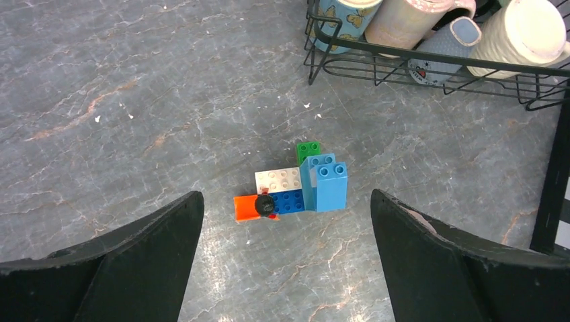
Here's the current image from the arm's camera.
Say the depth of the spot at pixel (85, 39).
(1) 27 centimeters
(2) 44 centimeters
2
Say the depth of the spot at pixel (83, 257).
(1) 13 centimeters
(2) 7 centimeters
2
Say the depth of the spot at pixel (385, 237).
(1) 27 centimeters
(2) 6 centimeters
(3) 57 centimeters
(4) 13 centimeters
4
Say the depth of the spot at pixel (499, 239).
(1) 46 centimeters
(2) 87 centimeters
1
